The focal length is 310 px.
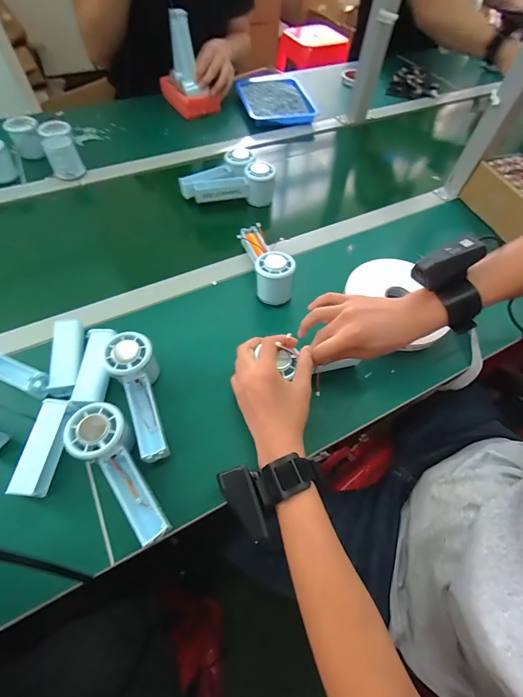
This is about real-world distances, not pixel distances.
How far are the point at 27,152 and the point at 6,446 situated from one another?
615 mm

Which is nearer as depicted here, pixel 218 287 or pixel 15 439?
pixel 15 439

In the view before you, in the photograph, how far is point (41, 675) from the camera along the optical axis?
0.33 meters

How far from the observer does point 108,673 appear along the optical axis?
0.36 m

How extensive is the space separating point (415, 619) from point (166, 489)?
1.015 feet

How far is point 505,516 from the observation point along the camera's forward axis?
1.015ft

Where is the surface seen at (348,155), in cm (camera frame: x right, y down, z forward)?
(26.3, -58.2, 95.4)

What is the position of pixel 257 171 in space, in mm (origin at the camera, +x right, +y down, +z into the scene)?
(-8, -329, 587)

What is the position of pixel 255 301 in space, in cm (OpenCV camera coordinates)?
(-1.0, -7.4, 49.0)

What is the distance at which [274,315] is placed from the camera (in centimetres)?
48.4

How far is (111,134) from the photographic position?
71.5 centimetres

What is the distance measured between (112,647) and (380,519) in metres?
0.38

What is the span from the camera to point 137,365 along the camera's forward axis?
1.184 ft

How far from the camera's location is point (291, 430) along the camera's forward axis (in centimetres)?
32.0

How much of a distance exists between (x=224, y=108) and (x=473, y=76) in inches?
35.57

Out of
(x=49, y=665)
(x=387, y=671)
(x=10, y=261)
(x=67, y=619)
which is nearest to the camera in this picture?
(x=387, y=671)

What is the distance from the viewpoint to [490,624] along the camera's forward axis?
232 millimetres

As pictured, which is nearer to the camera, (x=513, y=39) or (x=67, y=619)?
(x=67, y=619)

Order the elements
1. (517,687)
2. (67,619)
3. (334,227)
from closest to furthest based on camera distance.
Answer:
(517,687) → (67,619) → (334,227)

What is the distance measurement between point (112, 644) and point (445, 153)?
147.9 cm

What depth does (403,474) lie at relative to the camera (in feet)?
1.50

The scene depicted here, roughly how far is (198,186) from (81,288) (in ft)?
2.39

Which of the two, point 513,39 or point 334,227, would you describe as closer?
point 334,227
